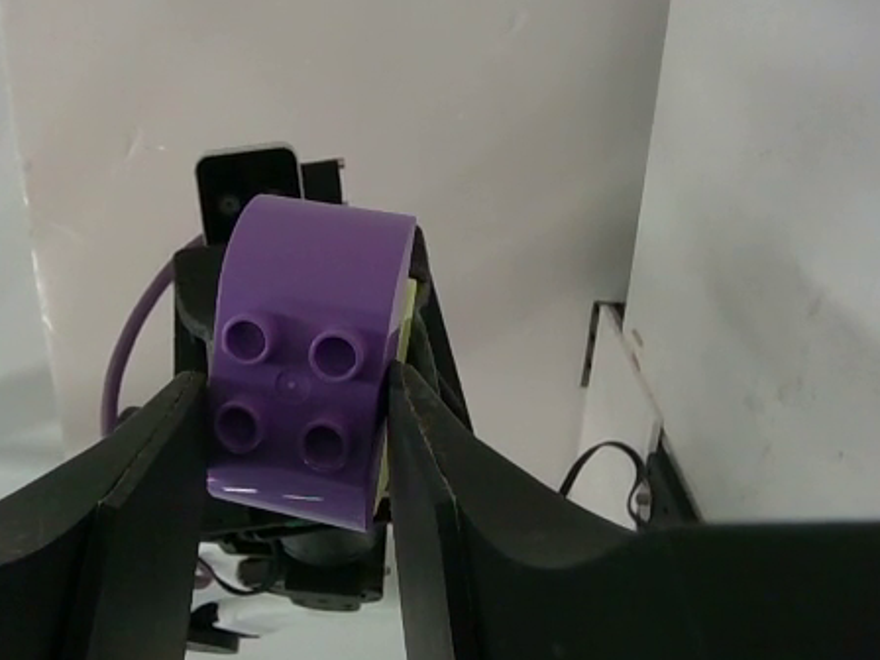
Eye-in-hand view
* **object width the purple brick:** 3.1 centimetres
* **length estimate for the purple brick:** 5.7 centimetres
